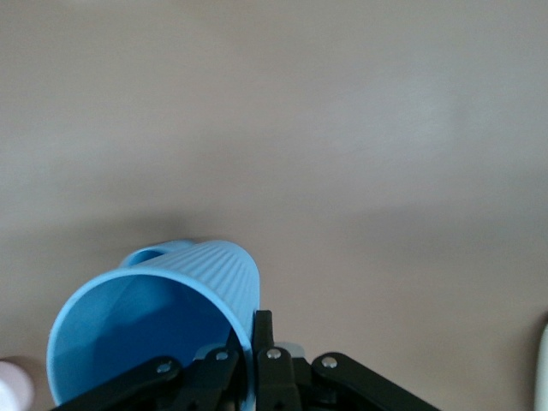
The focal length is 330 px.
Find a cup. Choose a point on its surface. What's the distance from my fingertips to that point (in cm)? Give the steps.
Where the fingertips would meet: pixel (254, 327), depth ≈ 16.4 cm
Cup: pixel (174, 300), depth ≈ 20.8 cm
Ahead = object depth - fingertip depth = 20.8 - 16.4 = 4.4 cm
Right of the fingertips ≈ -5.3 cm
Down from the fingertips ≈ -0.1 cm
Total distance = √(ahead² + right² + down²) = √(4.4² + (-5.3)² + (-0.1)²) = 6.9 cm
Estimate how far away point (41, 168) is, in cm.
47.7
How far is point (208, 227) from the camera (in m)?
0.483
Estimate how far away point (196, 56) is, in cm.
45.4
